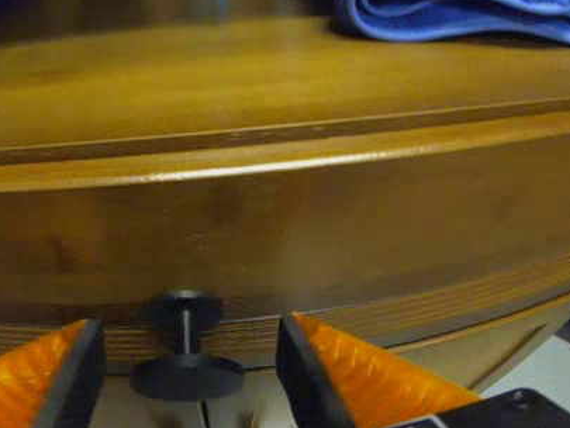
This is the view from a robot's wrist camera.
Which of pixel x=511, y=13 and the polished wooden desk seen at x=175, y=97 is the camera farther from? pixel x=511, y=13
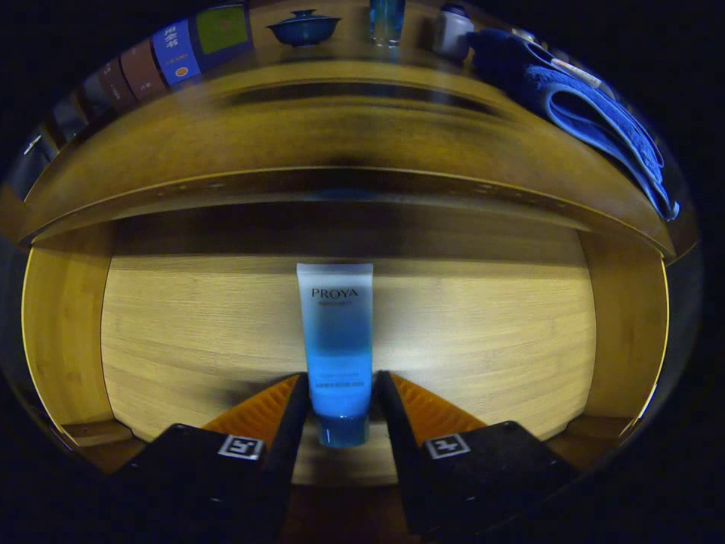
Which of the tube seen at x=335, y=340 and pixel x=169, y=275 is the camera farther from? pixel x=169, y=275
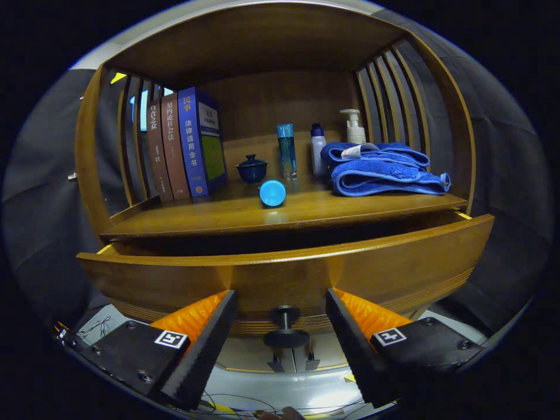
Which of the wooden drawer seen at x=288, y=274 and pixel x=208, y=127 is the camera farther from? pixel x=208, y=127
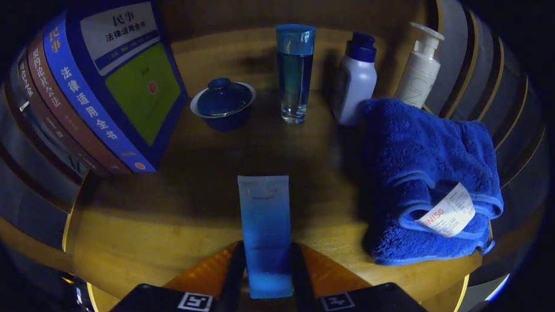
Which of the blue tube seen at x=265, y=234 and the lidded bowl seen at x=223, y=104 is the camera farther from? the lidded bowl
